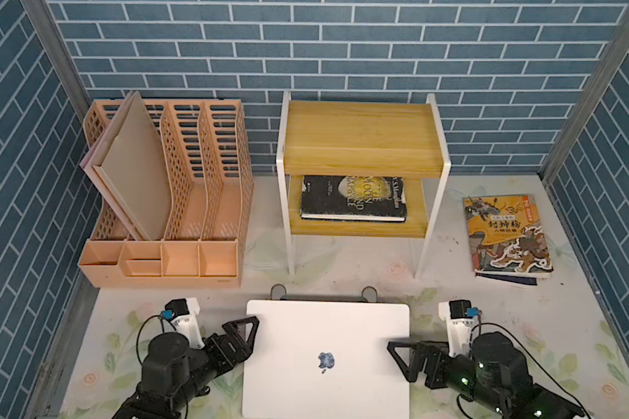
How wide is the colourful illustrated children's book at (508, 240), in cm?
18.3
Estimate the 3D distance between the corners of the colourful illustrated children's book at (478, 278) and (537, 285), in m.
0.132
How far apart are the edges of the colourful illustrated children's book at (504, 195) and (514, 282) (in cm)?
23.7
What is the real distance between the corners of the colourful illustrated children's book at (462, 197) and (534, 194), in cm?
17.4
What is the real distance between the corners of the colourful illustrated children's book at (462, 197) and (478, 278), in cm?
23.3
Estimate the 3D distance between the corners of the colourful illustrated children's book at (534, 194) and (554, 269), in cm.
21.2
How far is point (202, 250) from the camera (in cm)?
98.8
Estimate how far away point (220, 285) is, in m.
0.998
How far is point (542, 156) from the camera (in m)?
1.241
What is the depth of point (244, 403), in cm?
82.3
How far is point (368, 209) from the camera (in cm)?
92.0
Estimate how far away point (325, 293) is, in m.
1.010
